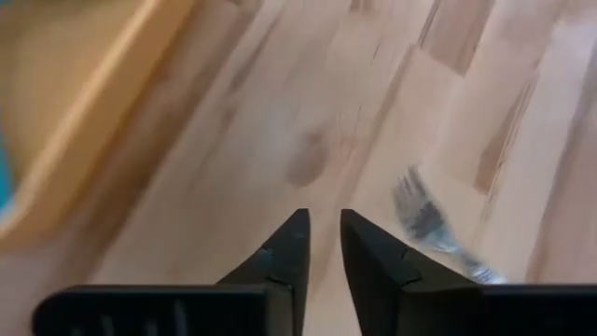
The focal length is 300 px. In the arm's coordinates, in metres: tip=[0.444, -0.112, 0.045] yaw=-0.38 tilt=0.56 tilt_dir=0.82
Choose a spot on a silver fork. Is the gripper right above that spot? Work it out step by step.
Silver fork: at (423, 220)
Where the gripper would land: (299, 223)
Offset right in the image ≈ 0.073 m
Offset up in the image ≈ 0.001 m
Image right, in the arm's axes = (cos(yaw), sin(yaw)) = (cos(-0.38), sin(-0.38)) = (0.929, -0.371)
Image up, in the arm's axes = (-sin(yaw), cos(yaw)) = (0.371, 0.929)
Move = offset right · image right + offset up · image up = 0.073 · (0.929, -0.371) + 0.001 · (0.371, 0.929) = (0.068, -0.026) m
Goal = tip + move = (0.444, -0.112) + (0.068, -0.026) = (0.512, -0.138) m
Length of the move = √(0.068² + (-0.026)²) = 0.073 m
Lined up (within 0.02 m)? 0.073 ≥ 0.02, so no
